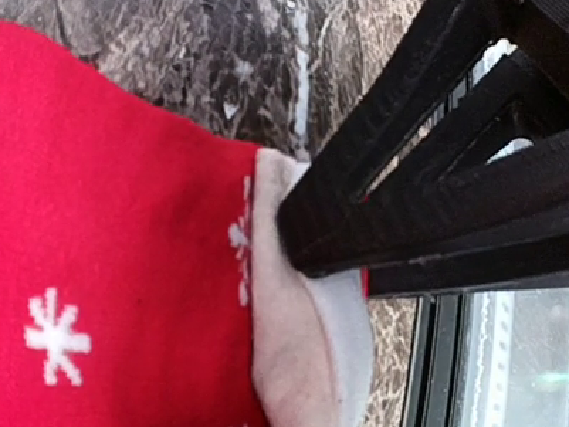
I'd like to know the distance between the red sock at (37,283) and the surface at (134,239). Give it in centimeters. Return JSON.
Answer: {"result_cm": 1.7}
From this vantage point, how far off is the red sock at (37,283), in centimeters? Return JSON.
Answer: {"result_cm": 5.6}
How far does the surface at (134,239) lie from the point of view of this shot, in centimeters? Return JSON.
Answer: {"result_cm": 6.9}
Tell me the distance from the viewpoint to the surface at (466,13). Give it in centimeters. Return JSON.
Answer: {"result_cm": 7.9}
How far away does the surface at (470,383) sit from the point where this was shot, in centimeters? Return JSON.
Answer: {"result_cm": 19.5}
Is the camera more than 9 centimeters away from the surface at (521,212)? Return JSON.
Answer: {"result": false}
